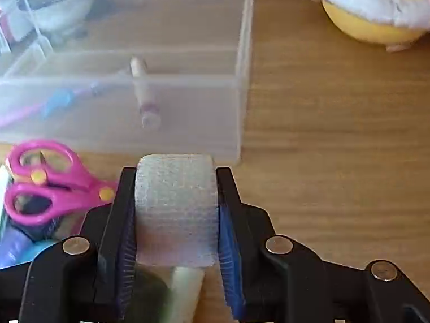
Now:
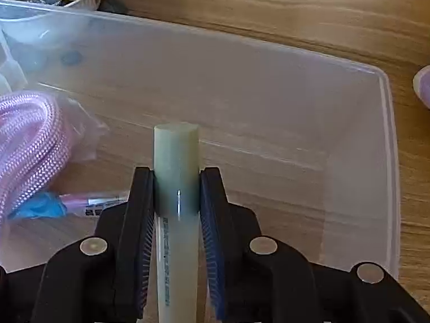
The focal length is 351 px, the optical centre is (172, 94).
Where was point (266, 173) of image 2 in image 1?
[209, 58]
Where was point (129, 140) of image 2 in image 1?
[122, 60]
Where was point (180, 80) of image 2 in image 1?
[145, 14]
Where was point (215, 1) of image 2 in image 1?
out of view
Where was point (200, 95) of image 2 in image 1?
[159, 21]
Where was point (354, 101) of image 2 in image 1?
out of view
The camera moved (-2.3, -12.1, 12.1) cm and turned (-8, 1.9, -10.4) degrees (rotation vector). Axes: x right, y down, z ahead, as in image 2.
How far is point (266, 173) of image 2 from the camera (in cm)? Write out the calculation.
Match in image 1: (209, 58)
Lens distortion: too large to triangulate
Depth by eye ≈ 20.1 cm
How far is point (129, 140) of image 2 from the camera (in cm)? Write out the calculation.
Match in image 1: (122, 60)
Lens distortion: small
With the camera's turn undone = (122, 60) rotated by (8, -1.9, 10.4) degrees = (120, 0)
Shift in y = 0 - 140 = -140 px
Pixels from centre = 0 - 94 = -94 px
Depth = (focal length × move down - pixels from centre × move ahead) / shift = (351 × (-12.1) - (-94) × 12.1) / (-140) = (-4247.1 - (-1137.4)) / (-140) = -3109.7 / (-140) = 22.2 cm
